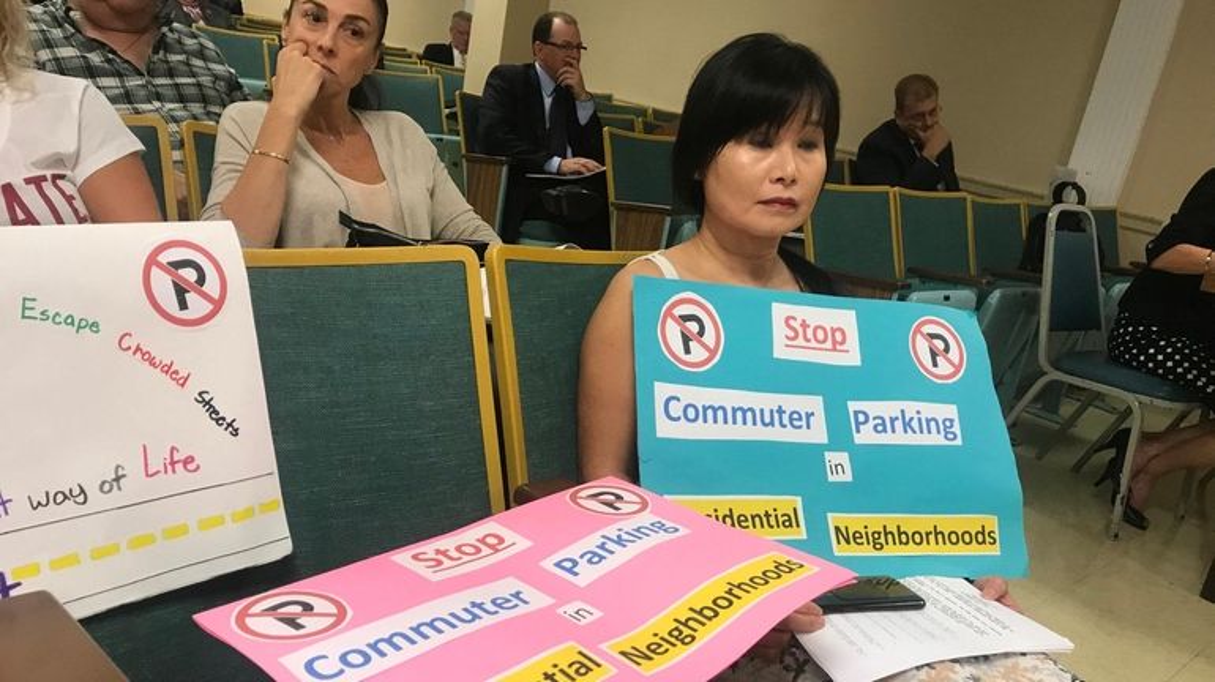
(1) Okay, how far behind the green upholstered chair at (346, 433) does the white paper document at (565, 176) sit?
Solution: Roughly 229 centimeters farther from the camera.
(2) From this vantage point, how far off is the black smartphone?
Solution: It's about 133 centimeters away.
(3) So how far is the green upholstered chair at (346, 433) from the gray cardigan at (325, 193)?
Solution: I'd say 66 centimeters.
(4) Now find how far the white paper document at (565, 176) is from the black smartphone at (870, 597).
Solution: Straight line: 251 centimeters.
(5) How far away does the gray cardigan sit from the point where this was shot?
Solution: Approximately 193 centimeters.
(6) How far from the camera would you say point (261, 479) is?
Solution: Point (261, 479) sits about 126 centimeters away.
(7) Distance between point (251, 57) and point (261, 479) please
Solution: About 336 centimeters, straight-line.
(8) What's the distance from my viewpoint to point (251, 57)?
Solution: The camera is 429 centimeters from point (251, 57).
